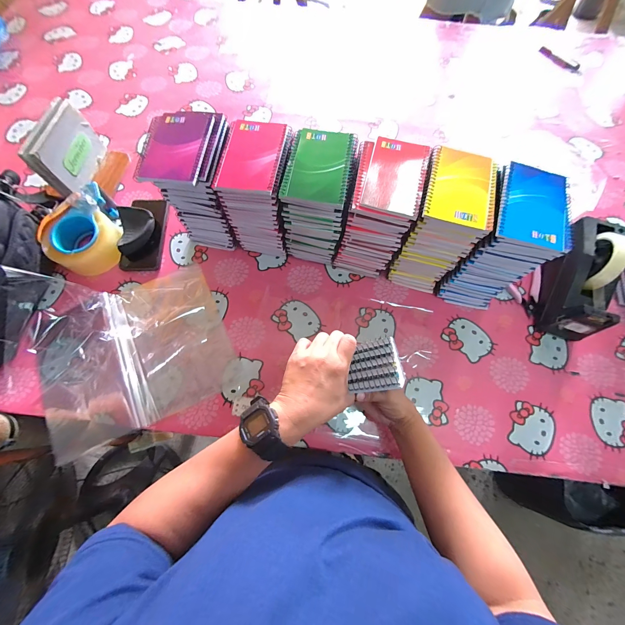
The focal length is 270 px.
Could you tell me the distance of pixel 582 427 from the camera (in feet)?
1.535

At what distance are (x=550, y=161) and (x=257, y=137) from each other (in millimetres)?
562

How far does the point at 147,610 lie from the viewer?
18.0 centimetres

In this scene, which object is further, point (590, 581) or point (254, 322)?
point (590, 581)

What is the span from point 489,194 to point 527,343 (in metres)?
0.298

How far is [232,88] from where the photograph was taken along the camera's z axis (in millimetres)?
718

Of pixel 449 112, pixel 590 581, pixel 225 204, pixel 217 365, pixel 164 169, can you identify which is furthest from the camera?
pixel 590 581

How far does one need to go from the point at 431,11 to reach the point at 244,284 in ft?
6.046

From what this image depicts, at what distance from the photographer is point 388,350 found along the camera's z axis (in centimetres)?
32.3

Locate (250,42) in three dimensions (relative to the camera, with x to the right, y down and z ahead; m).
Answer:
(-0.180, -0.786, 0.799)

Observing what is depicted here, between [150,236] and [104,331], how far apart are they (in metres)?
0.201

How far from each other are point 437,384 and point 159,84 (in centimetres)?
98.5

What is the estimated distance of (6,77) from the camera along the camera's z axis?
2.385 feet

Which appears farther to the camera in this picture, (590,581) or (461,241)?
(590,581)

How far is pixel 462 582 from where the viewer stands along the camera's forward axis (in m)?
0.208

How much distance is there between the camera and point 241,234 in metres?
0.509

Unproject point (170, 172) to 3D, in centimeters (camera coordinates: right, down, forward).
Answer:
(-19.9, -19.7, 38.5)

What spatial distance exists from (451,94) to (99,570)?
107.3 centimetres

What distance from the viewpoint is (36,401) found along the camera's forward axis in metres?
0.462

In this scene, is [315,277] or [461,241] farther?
[315,277]

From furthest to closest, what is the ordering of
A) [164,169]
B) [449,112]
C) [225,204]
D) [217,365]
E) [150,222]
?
[449,112], [150,222], [217,365], [225,204], [164,169]

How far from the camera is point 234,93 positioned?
2.346ft

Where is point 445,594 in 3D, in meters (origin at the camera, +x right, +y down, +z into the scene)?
(0.090, 0.192, 0.187)
